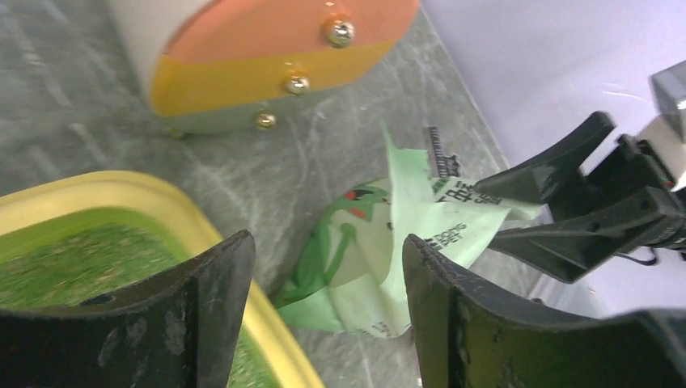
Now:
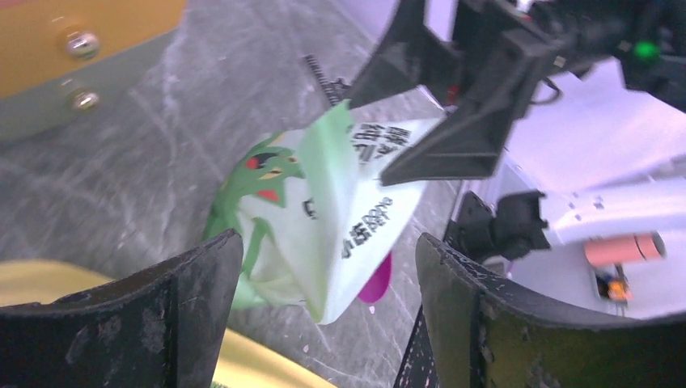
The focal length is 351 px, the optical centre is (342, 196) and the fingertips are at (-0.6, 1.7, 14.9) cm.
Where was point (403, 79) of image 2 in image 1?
[535, 193]
